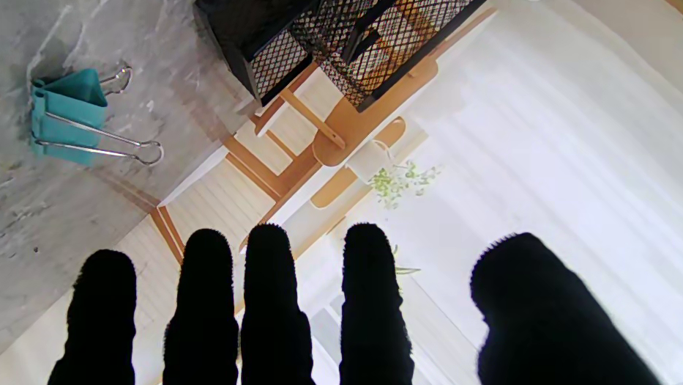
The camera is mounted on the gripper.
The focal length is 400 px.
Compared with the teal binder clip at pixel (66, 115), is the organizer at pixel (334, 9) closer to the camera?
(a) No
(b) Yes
a
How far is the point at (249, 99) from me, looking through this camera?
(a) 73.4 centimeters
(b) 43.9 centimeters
b
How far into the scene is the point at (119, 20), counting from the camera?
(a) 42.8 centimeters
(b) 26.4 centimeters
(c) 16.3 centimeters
c
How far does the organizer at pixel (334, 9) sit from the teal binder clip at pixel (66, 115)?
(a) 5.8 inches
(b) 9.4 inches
a
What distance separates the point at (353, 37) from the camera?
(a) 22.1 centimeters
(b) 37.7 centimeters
a
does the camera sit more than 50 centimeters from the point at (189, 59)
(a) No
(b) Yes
a
